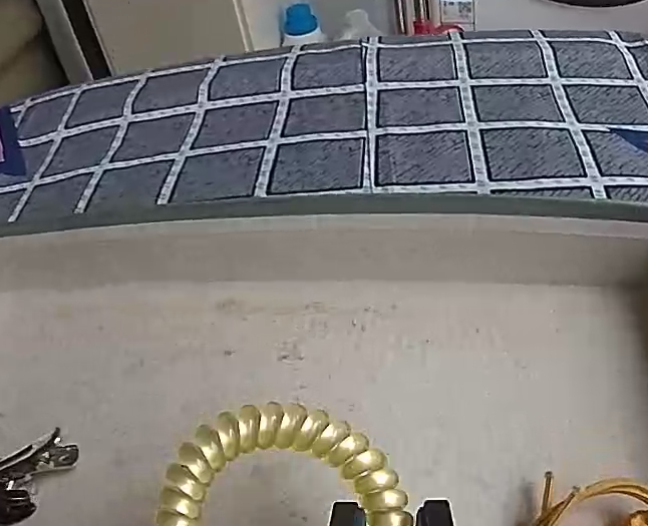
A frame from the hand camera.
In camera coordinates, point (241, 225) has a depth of 193 mm.
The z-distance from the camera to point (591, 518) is 134 mm.
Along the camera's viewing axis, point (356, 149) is 255 mm out.
